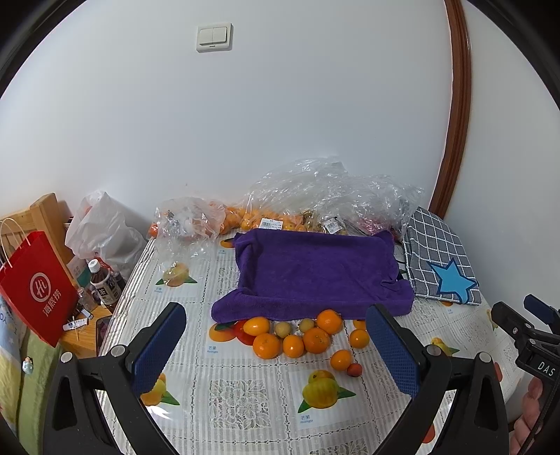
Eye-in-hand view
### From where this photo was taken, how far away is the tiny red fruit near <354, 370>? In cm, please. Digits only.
26.1

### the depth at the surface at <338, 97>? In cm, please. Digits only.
47.0

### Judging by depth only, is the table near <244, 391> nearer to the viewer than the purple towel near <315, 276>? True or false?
True

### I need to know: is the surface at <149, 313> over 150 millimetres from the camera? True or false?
True

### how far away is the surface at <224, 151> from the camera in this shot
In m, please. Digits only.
0.531

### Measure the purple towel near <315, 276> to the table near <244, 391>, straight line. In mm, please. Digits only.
265

